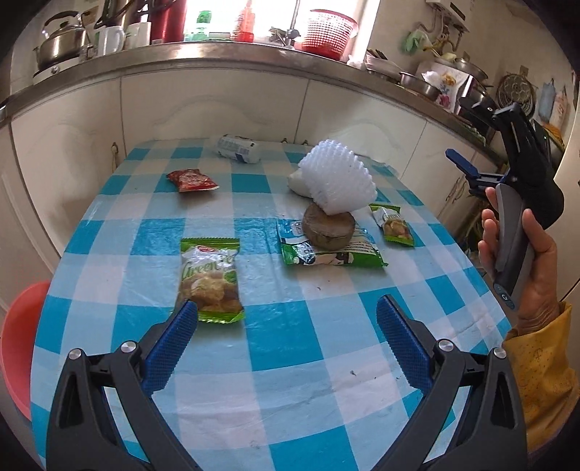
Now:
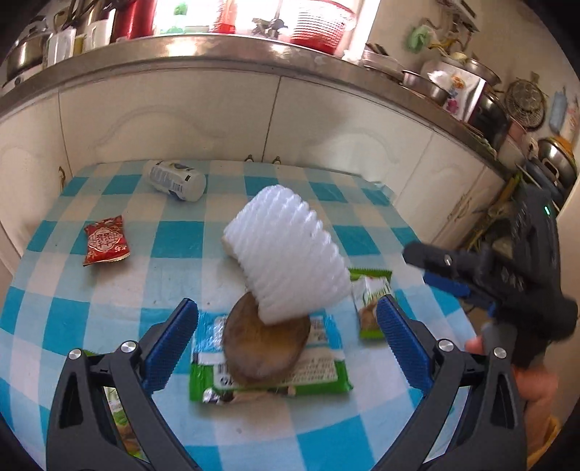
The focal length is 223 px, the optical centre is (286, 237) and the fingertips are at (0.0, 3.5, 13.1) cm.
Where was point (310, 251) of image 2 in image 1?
[354, 173]
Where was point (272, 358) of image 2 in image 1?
[338, 229]
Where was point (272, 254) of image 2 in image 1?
[333, 171]
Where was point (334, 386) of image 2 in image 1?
[375, 260]
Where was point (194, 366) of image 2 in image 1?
[283, 245]
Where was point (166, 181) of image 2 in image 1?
[234, 147]
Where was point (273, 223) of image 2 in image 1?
[331, 156]
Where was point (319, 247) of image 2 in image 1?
[359, 172]
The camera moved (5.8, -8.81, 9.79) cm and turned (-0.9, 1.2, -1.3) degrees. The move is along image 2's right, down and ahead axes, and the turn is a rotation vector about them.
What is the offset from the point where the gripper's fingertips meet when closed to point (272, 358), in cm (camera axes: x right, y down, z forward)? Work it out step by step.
Match in image 1: (338, 229)
Lens distortion: too large to triangulate
Depth by eye ≈ 12.8 cm
Right of the camera ≈ -0.9 cm
Down from the camera ≈ 7.8 cm
Offset = (right, down, depth) − fingertips = (-0.9, 7.8, 12.8) − (0.0, 3.5, 13.1) = (-0.9, 4.3, -0.3) cm
Between the fingers? no
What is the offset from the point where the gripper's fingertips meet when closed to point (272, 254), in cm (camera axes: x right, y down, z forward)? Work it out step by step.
Match in image 1: (333, 171)
Lens distortion: small
With the camera's turn undone = (333, 171) rotated by (0.9, -1.2, 1.3) degrees = (330, 168)
Parallax in y = 168 − 254 = -86 px
Pixels from centre = 168 − 237 = -69 px
Depth = (focal length × move down − pixels from centre × move ahead) ÷ parallax = (223 × (-8.81) − (-69) × 9.79) ÷ (-86) = (-1964.63 − (-675.51)) ÷ (-86) = -1289.12 ÷ (-86) = 15.0 cm
Right of the camera = (x − centre x) × depth ÷ focal length = (272 − 286) × 15.0 ÷ 223 = -0.9 cm
Down from the camera = (y − centre y) × depth ÷ focal length = (254 − 237) × 15.0 ÷ 223 = 1.1 cm
Offset = (right, down, depth) − fingertips = (-0.9, 1.1, 15.0) − (0.0, 3.5, 13.1) = (-0.9, -2.4, 1.9) cm
Between the fingers? no
